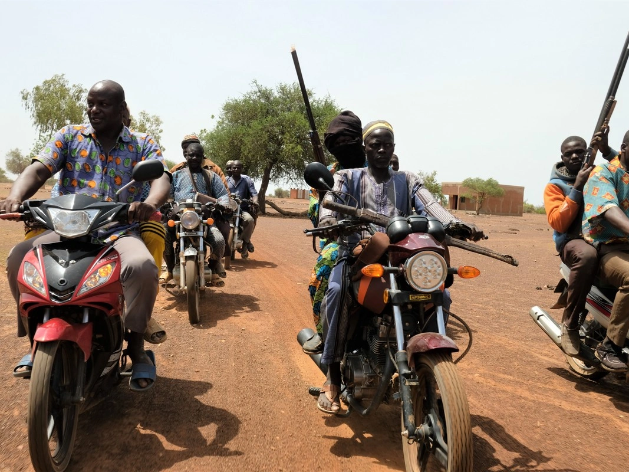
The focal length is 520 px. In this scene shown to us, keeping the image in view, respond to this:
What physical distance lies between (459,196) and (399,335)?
181 ft

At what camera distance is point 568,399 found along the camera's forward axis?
4425 mm

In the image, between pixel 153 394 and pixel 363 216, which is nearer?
pixel 363 216

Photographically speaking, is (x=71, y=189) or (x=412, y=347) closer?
(x=412, y=347)

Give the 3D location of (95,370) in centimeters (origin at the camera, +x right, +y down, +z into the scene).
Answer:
(-138, 85, 323)

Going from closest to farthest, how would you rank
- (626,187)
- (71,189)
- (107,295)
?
(107,295)
(71,189)
(626,187)

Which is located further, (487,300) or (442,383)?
(487,300)

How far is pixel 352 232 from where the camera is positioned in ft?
11.0

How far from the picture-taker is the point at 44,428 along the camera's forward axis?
2.62m

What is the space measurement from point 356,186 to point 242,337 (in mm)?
2532

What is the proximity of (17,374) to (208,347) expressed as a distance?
243 centimetres

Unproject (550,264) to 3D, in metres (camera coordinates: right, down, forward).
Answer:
(6.27, 0.74, 13.80)

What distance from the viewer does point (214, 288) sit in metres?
8.10

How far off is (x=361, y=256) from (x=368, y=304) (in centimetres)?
30

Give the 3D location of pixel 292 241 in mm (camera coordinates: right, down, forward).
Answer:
(-690, 177, 16288)

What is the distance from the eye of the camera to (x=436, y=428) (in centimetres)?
273

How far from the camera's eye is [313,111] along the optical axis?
31831 millimetres

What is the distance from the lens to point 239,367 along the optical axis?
4.76m

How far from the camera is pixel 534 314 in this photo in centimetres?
543

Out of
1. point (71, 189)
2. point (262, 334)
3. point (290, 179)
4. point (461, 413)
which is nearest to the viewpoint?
point (461, 413)

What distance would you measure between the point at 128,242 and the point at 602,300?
4082mm

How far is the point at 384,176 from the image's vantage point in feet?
13.2

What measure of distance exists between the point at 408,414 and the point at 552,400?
2.28 meters
